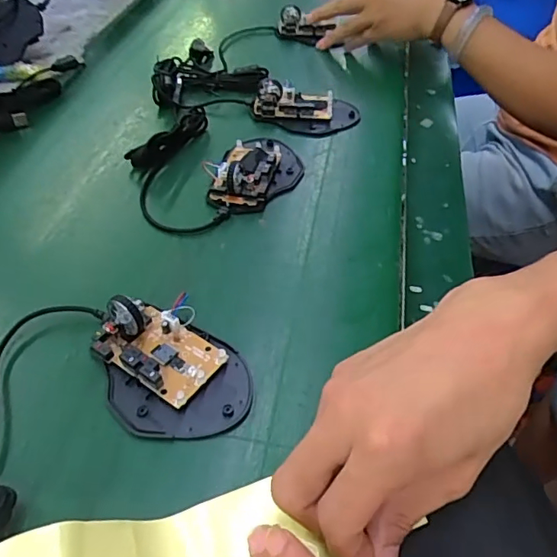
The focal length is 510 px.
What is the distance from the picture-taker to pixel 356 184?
1.474ft

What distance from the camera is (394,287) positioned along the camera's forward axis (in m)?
0.366

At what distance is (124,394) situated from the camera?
298 millimetres

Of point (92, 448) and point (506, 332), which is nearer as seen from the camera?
point (506, 332)

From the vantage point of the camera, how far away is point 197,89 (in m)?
0.551

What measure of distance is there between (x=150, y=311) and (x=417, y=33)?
0.444 m

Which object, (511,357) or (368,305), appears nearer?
(511,357)

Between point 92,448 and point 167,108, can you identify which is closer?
point 92,448

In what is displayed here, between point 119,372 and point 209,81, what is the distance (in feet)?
1.200

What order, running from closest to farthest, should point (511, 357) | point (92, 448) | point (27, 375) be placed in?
point (511, 357) → point (92, 448) → point (27, 375)

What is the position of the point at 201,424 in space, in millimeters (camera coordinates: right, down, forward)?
(-43, 81, 285)

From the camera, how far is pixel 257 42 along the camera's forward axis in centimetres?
65.0

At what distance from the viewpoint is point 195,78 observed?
555 millimetres

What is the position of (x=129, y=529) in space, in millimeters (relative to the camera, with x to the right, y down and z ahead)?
(-67, 113, 232)

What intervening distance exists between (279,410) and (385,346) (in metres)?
0.078

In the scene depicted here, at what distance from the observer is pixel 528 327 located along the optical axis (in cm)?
22.9

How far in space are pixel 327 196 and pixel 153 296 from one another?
0.169 m

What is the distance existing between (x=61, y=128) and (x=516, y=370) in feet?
1.544

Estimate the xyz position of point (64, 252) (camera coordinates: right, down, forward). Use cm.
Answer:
(-16.0, -1.9, 38.5)

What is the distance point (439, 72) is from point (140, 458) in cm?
53.3

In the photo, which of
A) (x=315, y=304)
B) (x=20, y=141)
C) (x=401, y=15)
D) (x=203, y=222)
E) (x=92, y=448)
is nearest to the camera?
(x=92, y=448)

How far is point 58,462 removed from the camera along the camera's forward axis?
27.1cm

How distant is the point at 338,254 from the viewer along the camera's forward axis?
1.271 feet
